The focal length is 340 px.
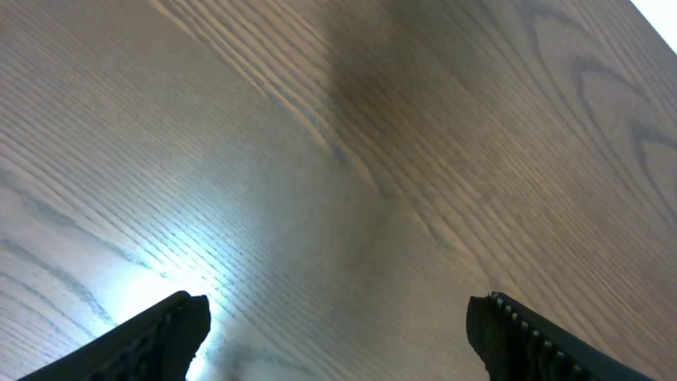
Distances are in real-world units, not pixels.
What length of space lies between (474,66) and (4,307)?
49.2 cm

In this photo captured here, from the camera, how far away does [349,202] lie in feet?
1.12

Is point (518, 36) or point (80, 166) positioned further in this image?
point (518, 36)

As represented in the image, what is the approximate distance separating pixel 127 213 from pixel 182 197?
0.05 meters

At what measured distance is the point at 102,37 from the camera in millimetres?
294

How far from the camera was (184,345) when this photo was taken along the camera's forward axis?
93mm

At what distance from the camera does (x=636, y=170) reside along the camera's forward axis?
1.317 feet

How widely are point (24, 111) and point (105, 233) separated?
4.74 inches

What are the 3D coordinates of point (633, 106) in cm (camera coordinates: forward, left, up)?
(39.5, -33.9, 9.8)

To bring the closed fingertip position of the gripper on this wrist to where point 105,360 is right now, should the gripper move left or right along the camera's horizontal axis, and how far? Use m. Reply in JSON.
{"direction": "left", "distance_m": 0.042}

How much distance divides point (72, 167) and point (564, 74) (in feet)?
1.64

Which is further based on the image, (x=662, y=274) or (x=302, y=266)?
(x=662, y=274)

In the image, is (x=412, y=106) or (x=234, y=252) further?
(x=412, y=106)

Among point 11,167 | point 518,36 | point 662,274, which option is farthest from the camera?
point 662,274

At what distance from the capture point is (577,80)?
0.38m

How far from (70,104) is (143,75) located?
65 millimetres

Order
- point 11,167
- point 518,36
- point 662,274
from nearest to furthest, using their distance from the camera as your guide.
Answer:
point 11,167 < point 518,36 < point 662,274

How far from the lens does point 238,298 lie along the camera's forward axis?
329 millimetres

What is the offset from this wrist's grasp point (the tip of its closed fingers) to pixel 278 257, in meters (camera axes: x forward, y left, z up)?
(0.238, 0.060, -0.031)

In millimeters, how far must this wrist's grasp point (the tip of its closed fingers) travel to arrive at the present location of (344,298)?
263

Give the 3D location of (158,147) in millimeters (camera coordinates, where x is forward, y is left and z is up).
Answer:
(308, 165, 39)

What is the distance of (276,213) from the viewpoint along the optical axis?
1.083 feet

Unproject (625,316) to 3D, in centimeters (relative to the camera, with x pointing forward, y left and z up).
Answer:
(41.2, -34.5, -15.3)

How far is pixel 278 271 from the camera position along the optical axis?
1.096ft

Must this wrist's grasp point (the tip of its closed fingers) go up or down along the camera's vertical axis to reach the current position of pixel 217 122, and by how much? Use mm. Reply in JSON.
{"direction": "up", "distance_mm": 97}

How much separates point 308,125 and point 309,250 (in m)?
0.12

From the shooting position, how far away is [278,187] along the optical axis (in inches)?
12.95
